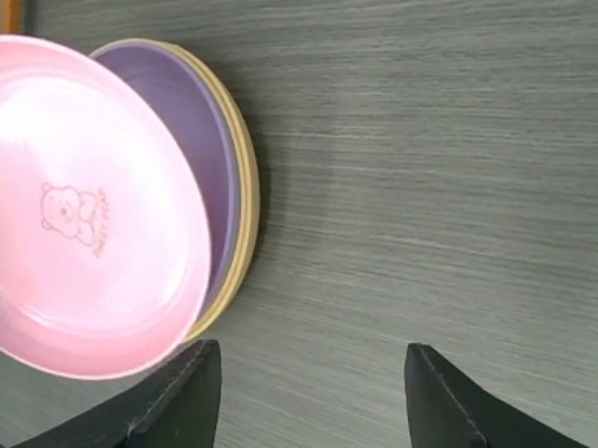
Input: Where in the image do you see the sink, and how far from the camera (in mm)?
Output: I can't spot any sink.
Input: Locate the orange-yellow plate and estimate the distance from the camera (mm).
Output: x=240, y=218, 341 millimeters
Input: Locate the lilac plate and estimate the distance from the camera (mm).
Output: x=212, y=152, 354 millimeters
